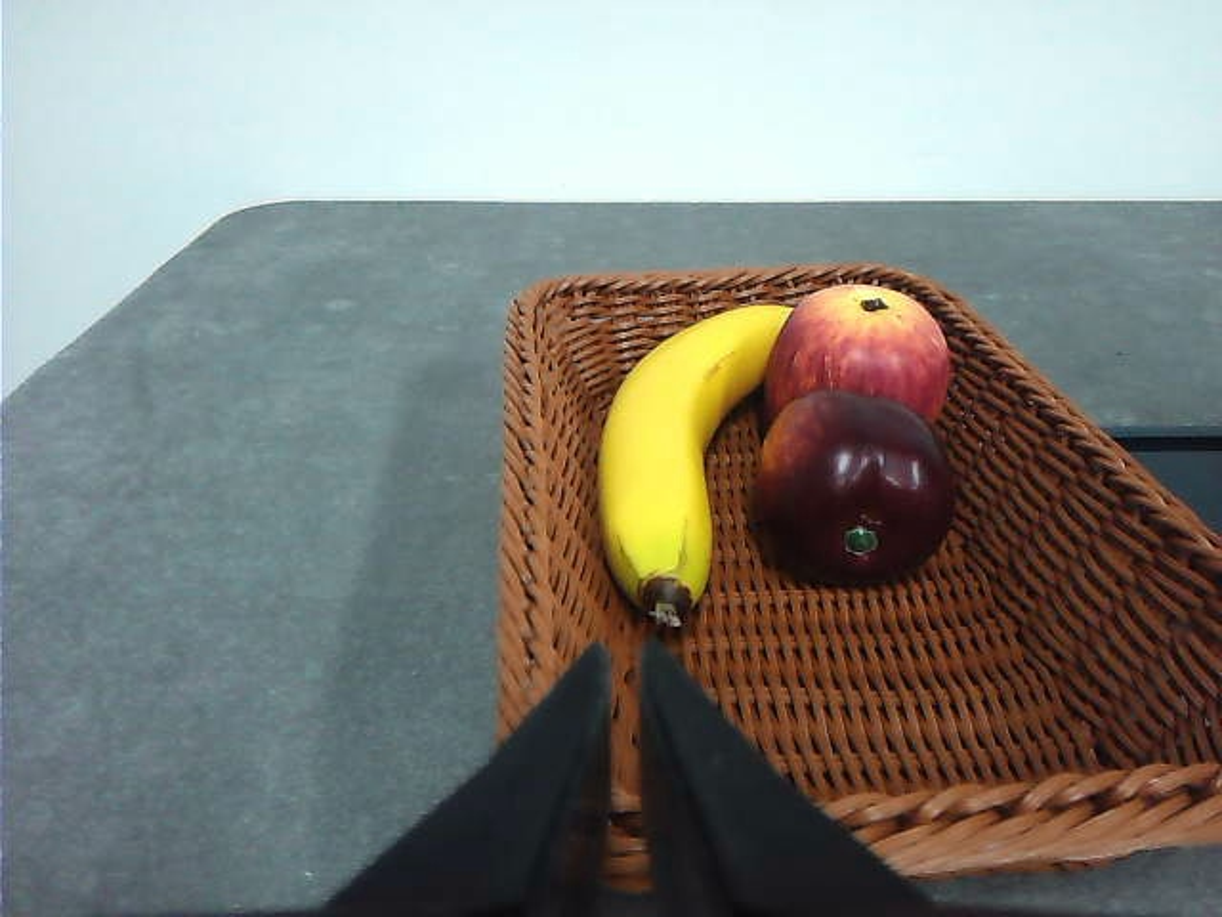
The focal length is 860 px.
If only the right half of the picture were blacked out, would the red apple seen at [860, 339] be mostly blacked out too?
Yes
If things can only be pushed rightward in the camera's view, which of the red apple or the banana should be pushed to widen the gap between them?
The red apple
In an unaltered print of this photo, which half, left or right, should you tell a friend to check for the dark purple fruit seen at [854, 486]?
Right
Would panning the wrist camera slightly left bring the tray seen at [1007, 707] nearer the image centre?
No
